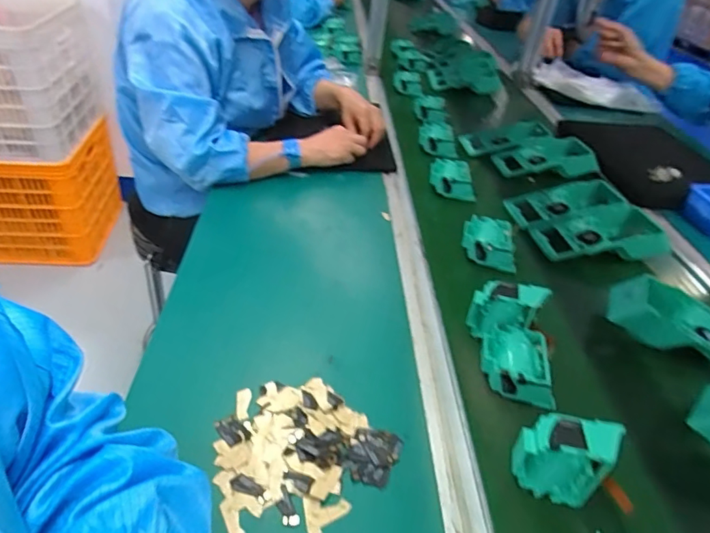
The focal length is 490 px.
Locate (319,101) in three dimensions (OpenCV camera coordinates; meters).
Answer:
(-0.077, -0.355, 1.049)

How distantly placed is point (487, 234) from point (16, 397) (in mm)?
617

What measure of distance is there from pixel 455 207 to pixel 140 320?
1.461 metres

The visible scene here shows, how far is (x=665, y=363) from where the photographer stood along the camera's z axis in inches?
23.88

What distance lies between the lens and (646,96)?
1.460m

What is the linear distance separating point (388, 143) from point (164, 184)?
1.457 ft

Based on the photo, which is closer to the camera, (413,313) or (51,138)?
(413,313)

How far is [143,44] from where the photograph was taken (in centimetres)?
75.5

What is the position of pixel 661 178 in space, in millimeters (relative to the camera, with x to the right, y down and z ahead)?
(592, -170, 993)

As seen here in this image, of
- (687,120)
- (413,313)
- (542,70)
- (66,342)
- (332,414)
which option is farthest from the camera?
(542,70)

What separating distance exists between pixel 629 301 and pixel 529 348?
0.548 ft

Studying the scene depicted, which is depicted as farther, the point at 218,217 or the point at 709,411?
the point at 218,217

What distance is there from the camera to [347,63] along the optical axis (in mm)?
1447

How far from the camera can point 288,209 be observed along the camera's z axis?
80.0 centimetres

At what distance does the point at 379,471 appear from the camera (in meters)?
0.443

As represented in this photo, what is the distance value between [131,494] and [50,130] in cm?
146.4

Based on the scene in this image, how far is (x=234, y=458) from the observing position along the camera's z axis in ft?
1.417

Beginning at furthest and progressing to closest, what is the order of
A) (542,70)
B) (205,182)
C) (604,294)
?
(542,70) > (205,182) > (604,294)

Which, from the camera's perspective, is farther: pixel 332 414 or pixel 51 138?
pixel 51 138

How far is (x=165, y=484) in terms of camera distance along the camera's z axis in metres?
0.315

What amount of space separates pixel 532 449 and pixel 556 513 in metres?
0.071

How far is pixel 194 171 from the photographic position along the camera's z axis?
0.768 meters

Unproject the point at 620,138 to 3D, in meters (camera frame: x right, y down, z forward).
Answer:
(0.651, -0.316, 1.255)
